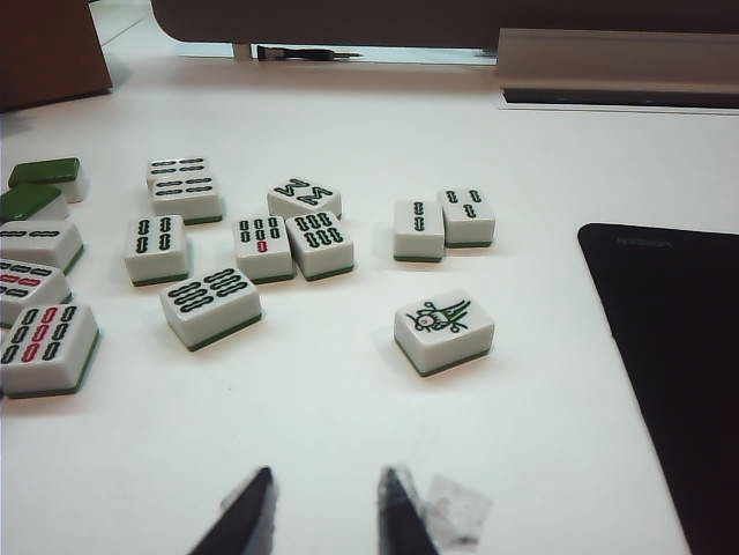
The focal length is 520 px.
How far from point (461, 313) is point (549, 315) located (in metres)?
0.066

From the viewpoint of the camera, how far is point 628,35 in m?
0.620

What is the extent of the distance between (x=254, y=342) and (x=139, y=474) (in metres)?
0.085

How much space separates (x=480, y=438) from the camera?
23.7 centimetres

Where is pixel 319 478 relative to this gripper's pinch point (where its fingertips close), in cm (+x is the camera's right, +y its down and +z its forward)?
(-1.6, 4.6, 12.6)

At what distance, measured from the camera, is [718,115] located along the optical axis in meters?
0.571

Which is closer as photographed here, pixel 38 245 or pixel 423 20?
pixel 38 245

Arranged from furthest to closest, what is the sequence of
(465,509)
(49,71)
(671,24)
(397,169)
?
1. (671,24)
2. (49,71)
3. (397,169)
4. (465,509)

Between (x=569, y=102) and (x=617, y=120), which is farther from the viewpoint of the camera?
(x=569, y=102)

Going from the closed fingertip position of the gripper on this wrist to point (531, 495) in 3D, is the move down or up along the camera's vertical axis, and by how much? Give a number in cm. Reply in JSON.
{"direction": "down", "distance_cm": 5.1}

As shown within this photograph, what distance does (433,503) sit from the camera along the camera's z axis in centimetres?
21.3

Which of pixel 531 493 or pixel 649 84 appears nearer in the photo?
pixel 531 493

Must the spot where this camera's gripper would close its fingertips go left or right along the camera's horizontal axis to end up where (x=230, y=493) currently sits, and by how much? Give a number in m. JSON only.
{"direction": "left", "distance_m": 0.051}

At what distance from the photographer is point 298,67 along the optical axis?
0.666 metres

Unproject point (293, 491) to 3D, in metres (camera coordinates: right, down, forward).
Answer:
(-0.035, 0.087, 0.215)

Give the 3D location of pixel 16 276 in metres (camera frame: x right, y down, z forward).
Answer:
(-0.199, -0.001, 0.289)

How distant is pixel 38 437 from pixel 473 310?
0.212m

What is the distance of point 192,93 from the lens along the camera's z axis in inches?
23.25

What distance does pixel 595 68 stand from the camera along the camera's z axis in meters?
0.642

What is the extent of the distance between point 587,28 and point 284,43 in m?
0.376

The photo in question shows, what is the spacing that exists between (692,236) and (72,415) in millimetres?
394

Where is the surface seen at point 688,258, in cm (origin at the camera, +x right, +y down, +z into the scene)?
(20.5, -1.4, 34.9)

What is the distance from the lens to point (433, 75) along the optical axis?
0.655 metres

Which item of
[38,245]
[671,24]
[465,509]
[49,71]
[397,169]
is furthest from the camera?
[671,24]

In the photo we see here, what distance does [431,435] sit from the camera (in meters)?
0.239

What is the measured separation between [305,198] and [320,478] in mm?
201

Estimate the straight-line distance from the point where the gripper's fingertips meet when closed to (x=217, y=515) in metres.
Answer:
0.136
